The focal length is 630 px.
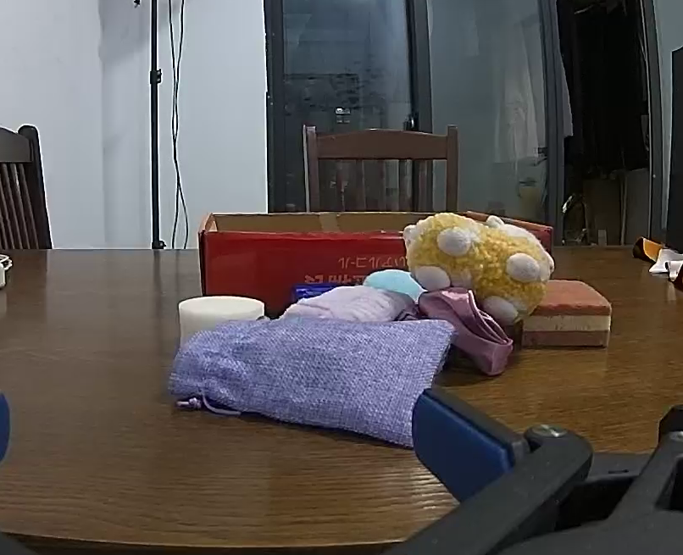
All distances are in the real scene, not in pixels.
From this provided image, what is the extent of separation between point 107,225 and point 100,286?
64.24 inches

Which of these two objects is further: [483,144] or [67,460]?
[483,144]

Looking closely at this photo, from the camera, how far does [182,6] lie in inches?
81.18

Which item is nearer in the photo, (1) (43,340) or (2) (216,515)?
(2) (216,515)

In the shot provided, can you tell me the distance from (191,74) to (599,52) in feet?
6.742

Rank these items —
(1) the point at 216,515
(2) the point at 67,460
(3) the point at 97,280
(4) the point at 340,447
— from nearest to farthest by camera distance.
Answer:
(1) the point at 216,515 → (2) the point at 67,460 → (4) the point at 340,447 → (3) the point at 97,280

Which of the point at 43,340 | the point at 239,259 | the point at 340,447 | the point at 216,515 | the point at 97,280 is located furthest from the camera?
the point at 97,280

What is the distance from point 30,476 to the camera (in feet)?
0.787

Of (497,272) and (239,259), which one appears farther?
(239,259)

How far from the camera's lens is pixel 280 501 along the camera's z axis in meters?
0.242

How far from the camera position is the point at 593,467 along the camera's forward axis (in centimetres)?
9.6

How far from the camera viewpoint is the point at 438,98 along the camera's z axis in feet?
7.911

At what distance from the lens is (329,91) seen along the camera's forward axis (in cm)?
234.5

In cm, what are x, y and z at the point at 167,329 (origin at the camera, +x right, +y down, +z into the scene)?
(-13.6, 4.2, 48.6)

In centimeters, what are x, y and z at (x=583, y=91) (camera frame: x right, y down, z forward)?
(123.8, -88.5, 290.9)

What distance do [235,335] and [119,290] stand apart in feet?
1.075

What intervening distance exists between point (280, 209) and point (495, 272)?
199.7 cm

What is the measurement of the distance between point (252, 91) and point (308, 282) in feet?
5.849

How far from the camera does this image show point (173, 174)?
2.150 metres

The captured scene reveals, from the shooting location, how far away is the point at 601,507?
9.3 centimetres

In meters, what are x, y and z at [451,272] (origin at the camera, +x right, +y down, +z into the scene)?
(0.074, -0.003, 0.421)

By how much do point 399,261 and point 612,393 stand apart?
0.778 feet

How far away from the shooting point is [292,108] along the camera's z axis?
2.334 m
